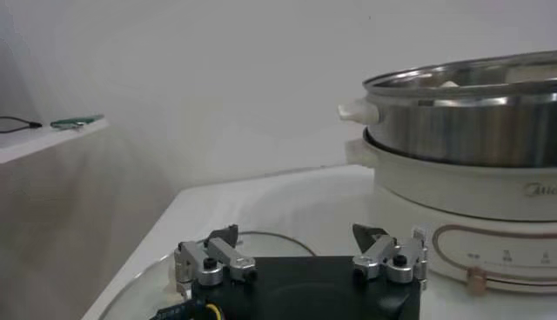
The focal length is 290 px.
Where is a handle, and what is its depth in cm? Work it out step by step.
Pixel: (359, 111)
Edge pixels: (338, 111), (379, 111)
Apparent span = 379 - 338 = 41 px
Real span ≈ 5.0 cm
Distance from the camera = focal length * real span / apparent span = 290 * 5.0 / 41 = 35.4 cm
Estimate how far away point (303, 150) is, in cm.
69.9
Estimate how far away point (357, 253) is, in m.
0.398
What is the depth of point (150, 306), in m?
0.356
